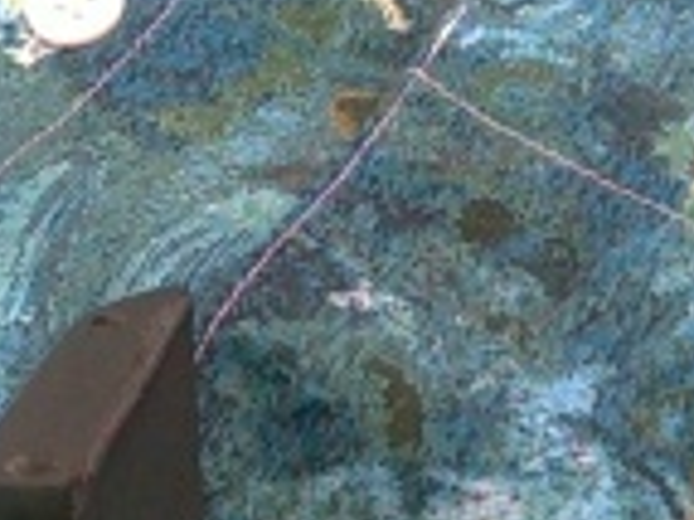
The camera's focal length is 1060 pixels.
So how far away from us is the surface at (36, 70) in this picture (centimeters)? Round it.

13

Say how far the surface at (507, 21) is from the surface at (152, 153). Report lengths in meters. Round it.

0.05

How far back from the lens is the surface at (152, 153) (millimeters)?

117

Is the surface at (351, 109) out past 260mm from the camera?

no

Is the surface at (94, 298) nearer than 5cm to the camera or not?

no

